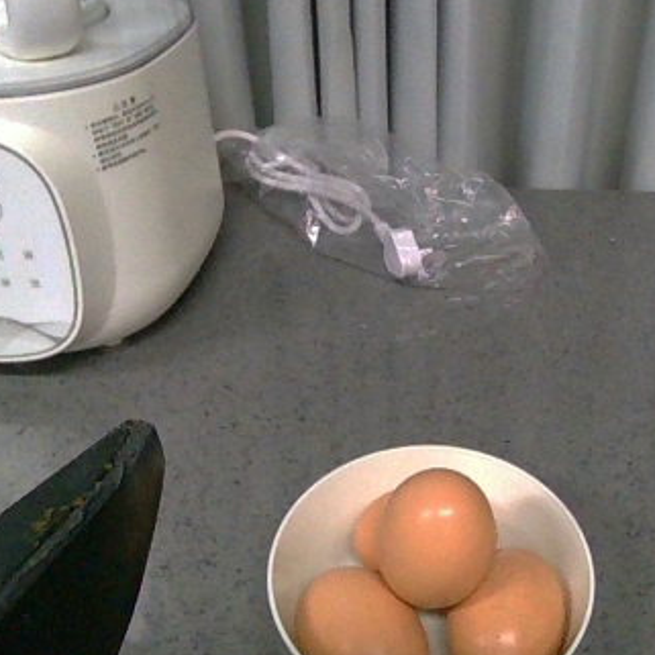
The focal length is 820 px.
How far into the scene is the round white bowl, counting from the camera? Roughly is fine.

Around 13 inches.

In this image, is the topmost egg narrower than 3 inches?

yes

